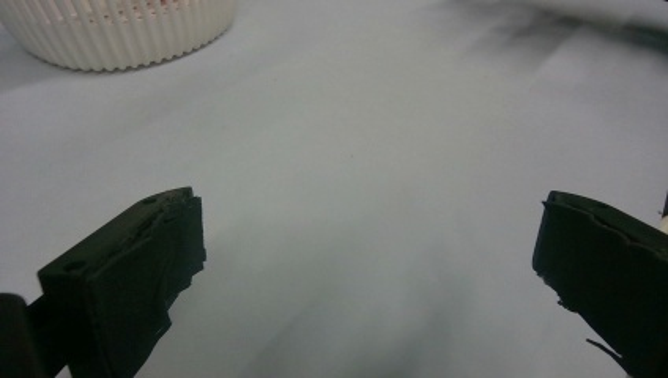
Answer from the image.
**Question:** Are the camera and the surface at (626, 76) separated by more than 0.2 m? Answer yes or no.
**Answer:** yes

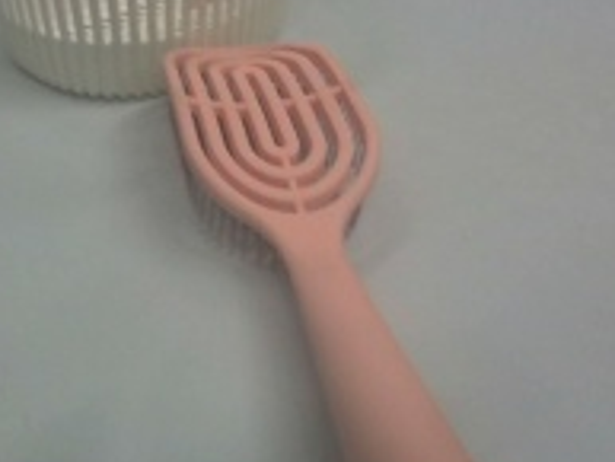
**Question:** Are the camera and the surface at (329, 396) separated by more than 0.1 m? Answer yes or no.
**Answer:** yes

